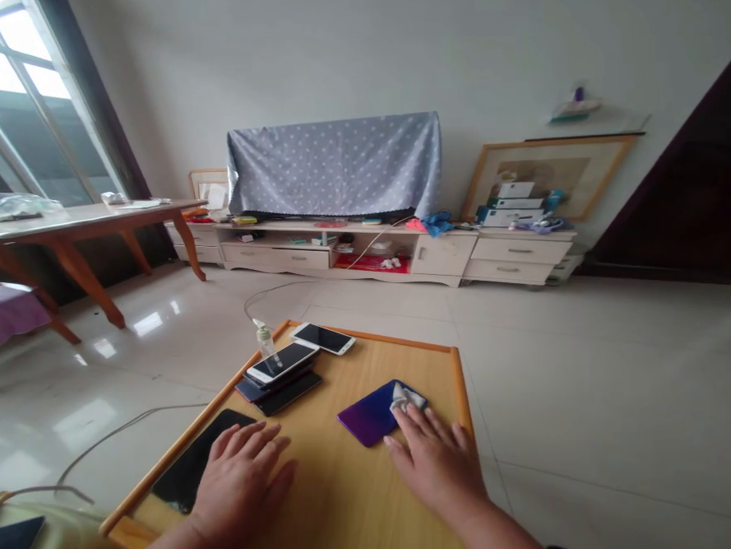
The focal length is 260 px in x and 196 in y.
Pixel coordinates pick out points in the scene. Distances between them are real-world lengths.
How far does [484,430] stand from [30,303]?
2.007 meters

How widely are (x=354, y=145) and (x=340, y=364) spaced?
1.757 meters

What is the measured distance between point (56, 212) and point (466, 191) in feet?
8.671

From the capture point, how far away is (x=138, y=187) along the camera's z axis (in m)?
1.966

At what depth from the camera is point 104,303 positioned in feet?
3.892

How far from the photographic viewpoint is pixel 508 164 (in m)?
1.950

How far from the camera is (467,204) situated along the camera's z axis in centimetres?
204.3

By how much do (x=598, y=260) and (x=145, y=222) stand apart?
303.0cm

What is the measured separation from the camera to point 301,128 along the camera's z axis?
167.0cm

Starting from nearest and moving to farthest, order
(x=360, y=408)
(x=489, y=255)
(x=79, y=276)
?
(x=360, y=408) → (x=79, y=276) → (x=489, y=255)

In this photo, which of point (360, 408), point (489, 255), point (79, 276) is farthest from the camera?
point (489, 255)

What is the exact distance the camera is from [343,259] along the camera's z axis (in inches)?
84.31

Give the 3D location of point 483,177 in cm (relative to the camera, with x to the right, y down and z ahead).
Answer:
(72.3, -82.2, 197.7)

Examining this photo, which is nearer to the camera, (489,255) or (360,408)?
(360,408)

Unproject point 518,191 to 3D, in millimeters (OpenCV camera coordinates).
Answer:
(843, -620, 1795)

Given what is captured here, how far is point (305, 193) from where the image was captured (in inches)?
73.52

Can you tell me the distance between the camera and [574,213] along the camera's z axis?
2034 millimetres

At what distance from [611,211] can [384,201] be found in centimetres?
144.5

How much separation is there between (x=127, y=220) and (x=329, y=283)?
1.220 m

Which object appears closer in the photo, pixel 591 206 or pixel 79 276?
pixel 79 276

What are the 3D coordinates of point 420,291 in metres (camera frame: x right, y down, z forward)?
(0.348, 0.156, 1.903)

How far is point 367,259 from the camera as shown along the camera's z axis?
7.033 ft
